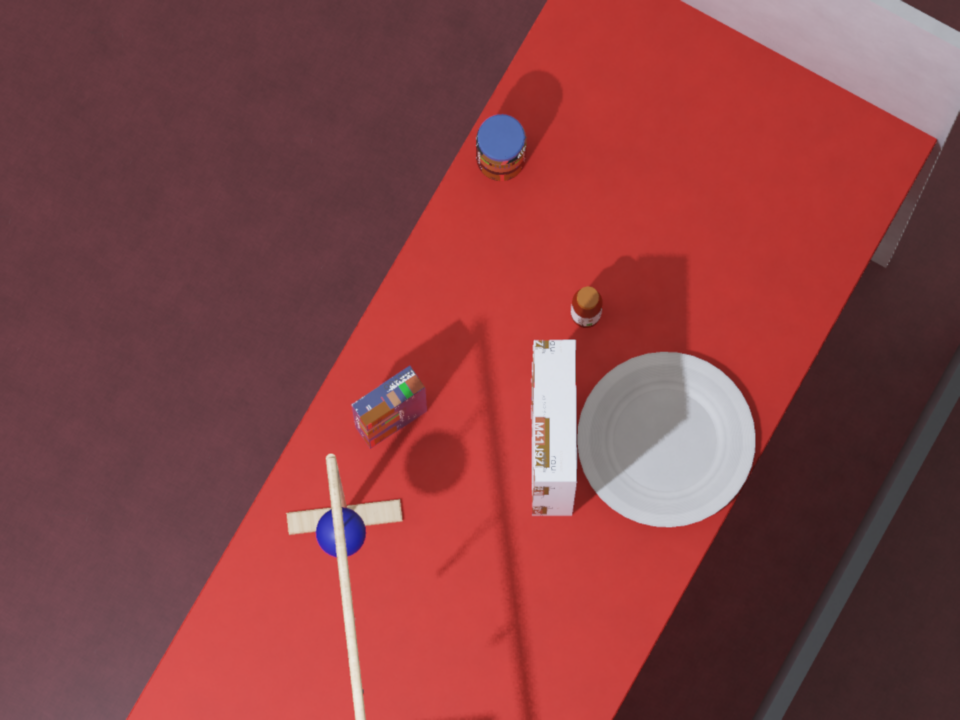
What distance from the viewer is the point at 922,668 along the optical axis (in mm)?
6039

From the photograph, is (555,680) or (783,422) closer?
(555,680)

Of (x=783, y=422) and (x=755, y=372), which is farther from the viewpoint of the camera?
(x=783, y=422)

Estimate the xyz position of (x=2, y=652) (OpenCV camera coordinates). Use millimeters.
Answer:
(-769, 471, 6046)

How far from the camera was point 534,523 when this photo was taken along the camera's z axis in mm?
5278

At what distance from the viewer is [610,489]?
17.304 feet

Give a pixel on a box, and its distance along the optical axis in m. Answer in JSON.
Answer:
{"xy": [553, 427], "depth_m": 5.019}

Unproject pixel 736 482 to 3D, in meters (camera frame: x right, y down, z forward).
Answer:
(0.360, 0.172, 5.274)

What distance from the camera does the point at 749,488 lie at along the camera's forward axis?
20.007 feet

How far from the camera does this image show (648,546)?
17.295 feet

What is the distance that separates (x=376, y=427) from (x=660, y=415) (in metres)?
0.417

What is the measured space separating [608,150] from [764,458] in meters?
0.900

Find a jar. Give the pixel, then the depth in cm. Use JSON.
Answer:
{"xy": [501, 147], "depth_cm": 526.5}

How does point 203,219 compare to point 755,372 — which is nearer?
point 755,372

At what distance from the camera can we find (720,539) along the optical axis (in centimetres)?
608.1

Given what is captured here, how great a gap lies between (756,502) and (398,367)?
980 millimetres

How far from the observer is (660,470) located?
5.289 metres

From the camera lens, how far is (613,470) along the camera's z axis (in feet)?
17.338

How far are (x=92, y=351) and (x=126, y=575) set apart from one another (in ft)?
1.231
